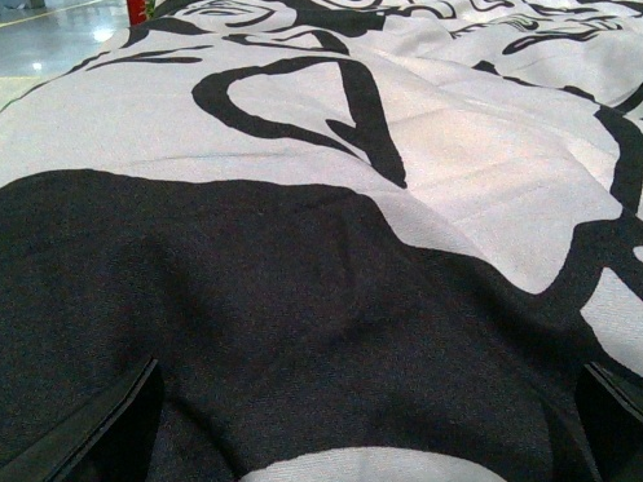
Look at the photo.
greater camera distance (pixel (597, 135), pixel (210, 465)) ... pixel (597, 135)
measured distance pixel (520, 266) to pixel (255, 471) ... 9 cm
black-and-white duvet in frame ... yes
